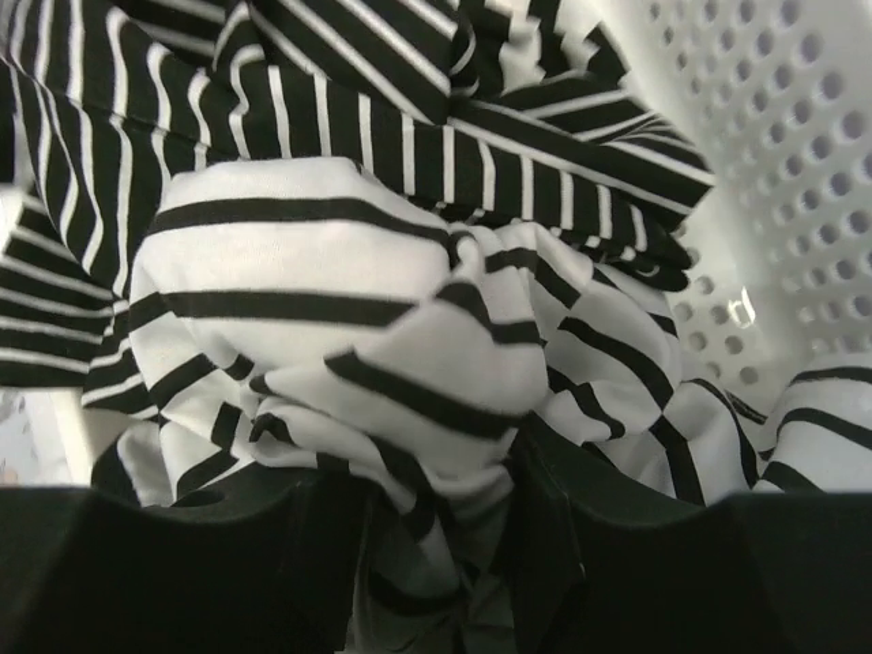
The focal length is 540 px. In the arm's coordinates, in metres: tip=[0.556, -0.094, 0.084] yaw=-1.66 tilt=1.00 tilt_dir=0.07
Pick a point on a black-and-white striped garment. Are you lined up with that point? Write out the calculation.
Black-and-white striped garment: at (488, 112)
Where the gripper would land, going straight down: (431, 401)
Offset right in the image ≈ 0.021 m
Offset up in the image ≈ 0.067 m
Image right, in the arm's axes = (cos(yaw), sin(yaw)) = (cos(-1.66), sin(-1.66)) = (-0.089, -0.996)
Image up, in the arm's axes = (-sin(yaw), cos(yaw)) = (0.996, -0.089)
Move = offset right * image right + offset up * image up = 0.021 * (-0.089, -0.996) + 0.067 * (0.996, -0.089) = (0.065, -0.027) m
Target = tip + move = (0.556, -0.094) + (0.065, -0.027) = (0.621, -0.121) m
Length of the move = sqrt(0.065^2 + (-0.027)^2) = 0.070 m
Lined up (within 0.02 m)? 0.070 >= 0.02, so no
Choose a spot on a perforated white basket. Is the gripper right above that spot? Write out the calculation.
Perforated white basket: at (765, 81)
Where the gripper would land, going straight down: (431, 401)
Offset right in the image ≈ 0.116 m
Offset up in the image ≈ 0.126 m
Image right, in the arm's axes = (cos(yaw), sin(yaw)) = (cos(-1.66), sin(-1.66)) = (-0.089, -0.996)
Image up, in the arm's axes = (-sin(yaw), cos(yaw)) = (0.996, -0.089)
Move = offset right * image right + offset up * image up = 0.116 * (-0.089, -0.996) + 0.126 * (0.996, -0.089) = (0.115, -0.127) m
Target = tip + move = (0.556, -0.094) + (0.115, -0.127) = (0.671, -0.221) m
Length of the move = sqrt(0.115^2 + (-0.127)^2) = 0.171 m
Lined up (within 0.02 m)? 0.171 >= 0.02, so no
